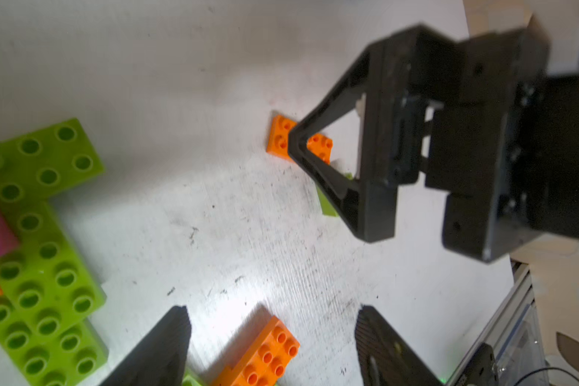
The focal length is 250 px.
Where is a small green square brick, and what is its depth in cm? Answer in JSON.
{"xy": [39, 164], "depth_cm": 12.7}
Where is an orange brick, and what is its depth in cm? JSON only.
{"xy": [243, 383], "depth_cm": 17.9}
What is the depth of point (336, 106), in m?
0.138
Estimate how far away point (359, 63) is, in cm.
12.0
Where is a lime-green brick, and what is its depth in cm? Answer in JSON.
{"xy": [41, 275], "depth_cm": 12.7}
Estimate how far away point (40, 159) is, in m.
0.128
